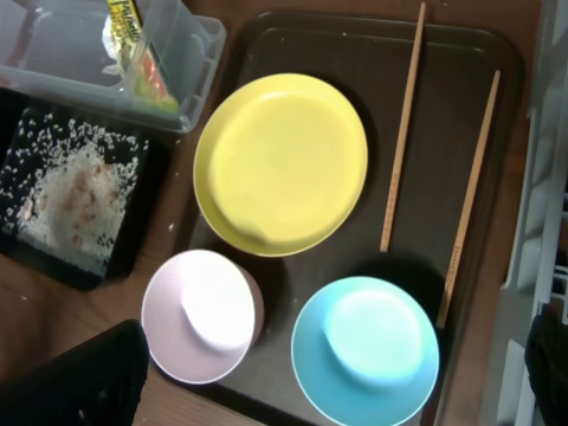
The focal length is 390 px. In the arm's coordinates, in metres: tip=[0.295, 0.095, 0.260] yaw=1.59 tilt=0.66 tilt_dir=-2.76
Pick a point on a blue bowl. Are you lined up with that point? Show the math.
Blue bowl: pixel (365, 356)
Going straight down, the gripper lands at: (404, 302)
Gap right in the picture ≈ -0.038 m
Gap up in the picture ≈ -0.050 m
Picture right, in the arm's axes = (cos(yaw), sin(yaw)) = (cos(1.59), sin(1.59)) = (-0.019, 1.000)
Picture up, in the arm's axes = (-sin(yaw), cos(yaw)) = (-1.000, -0.019)
Move = gap right × picture right + gap up × picture up = -0.038 × (-0.019, 1.000) + (-0.050) × (-1.000, -0.019) = (0.051, -0.037) m
New position = tip + move = (0.295, 0.095) + (0.051, -0.037) = (0.346, 0.058) m
Length of the move = √(0.051² + (-0.037)²) = 0.063 m
Lined up (within 0.02 m)? 0.063 ≥ 0.02, so no
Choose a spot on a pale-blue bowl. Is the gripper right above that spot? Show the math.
Pale-blue bowl: pixel (357, 402)
Going straight down, the gripper lands at: (404, 302)
Gap right in the picture ≈ -0.042 m
Gap up in the picture ≈ -0.084 m
Picture right, in the arm's axes = (cos(yaw), sin(yaw)) = (cos(1.59), sin(1.59)) = (-0.019, 1.000)
Picture up, in the arm's axes = (-sin(yaw), cos(yaw)) = (-1.000, -0.019)
Move = gap right × picture right + gap up × picture up = -0.042 × (-0.019, 1.000) + (-0.084) × (-1.000, -0.019) = (0.085, -0.040) m
New position = tip + move = (0.295, 0.095) + (0.085, -0.040) = (0.380, 0.055) m
Length of the move = √(0.085² + (-0.040)²) = 0.094 m
Lined up (within 0.02 m)? 0.094 ≥ 0.02, so no
